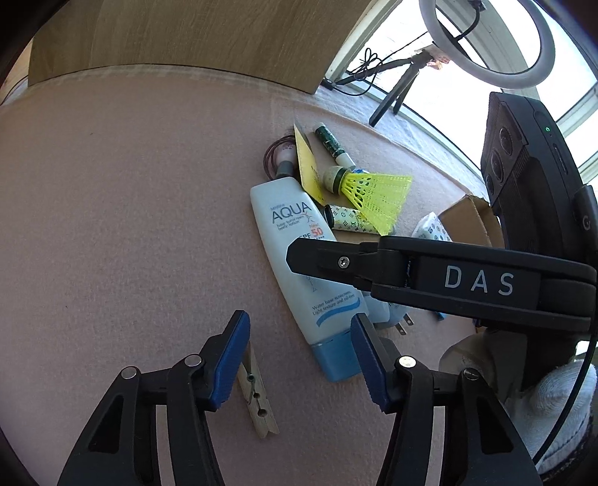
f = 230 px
Quick check: how far is the wooden clothespin at (256, 396) from the cardboard box at (467, 224) (mm)?
322 mm
Please tell me the depth of the point at (235, 243) as seen from the camera. I need it in mm.
152 mm
Report the point-to-point distance between the point at (235, 243) and the point at (273, 220). I need it in mm.
31 mm
From this vantage point, how far off is the point at (283, 397) (mm)?
125 mm
